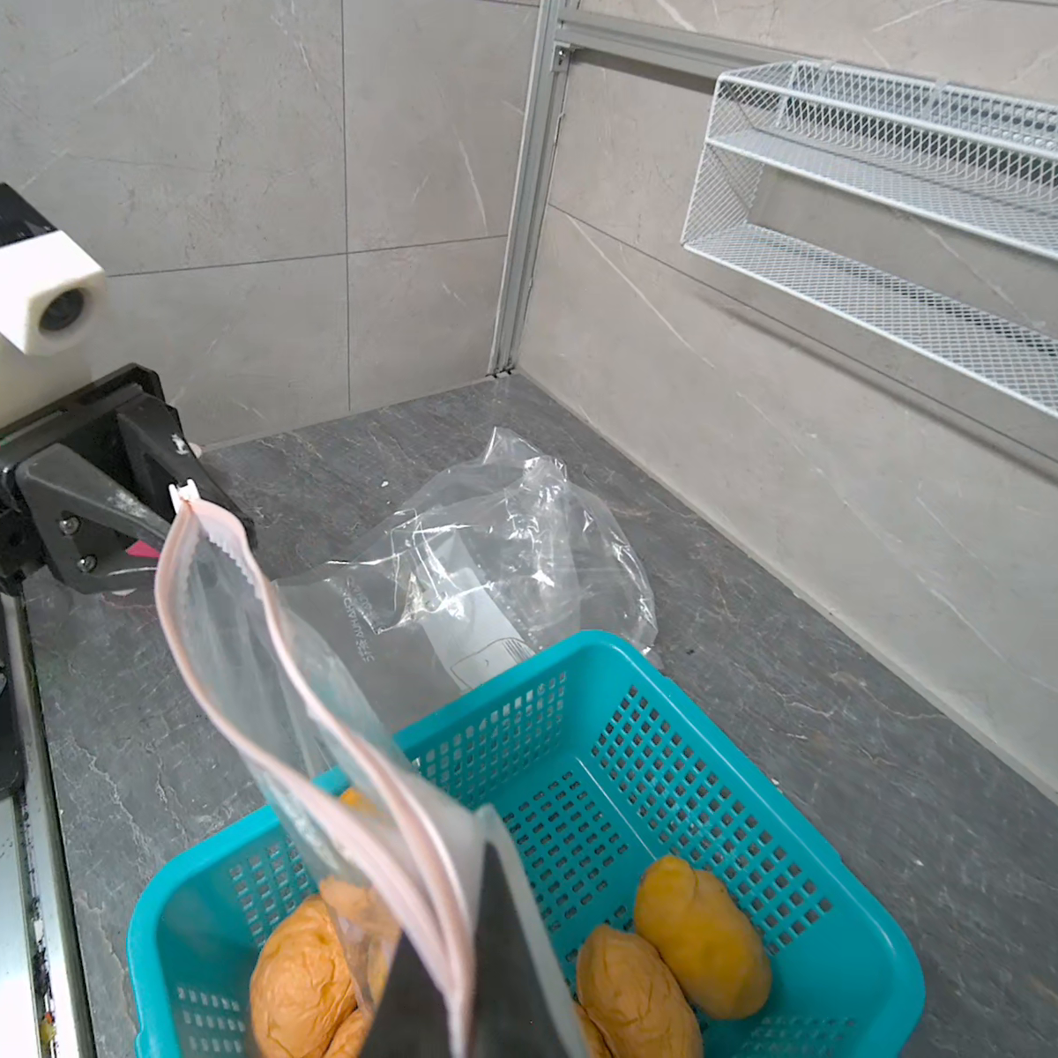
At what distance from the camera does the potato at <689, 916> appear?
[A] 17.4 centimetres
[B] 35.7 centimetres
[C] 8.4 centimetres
B
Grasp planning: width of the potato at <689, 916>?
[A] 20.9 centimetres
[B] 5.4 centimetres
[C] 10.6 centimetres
B
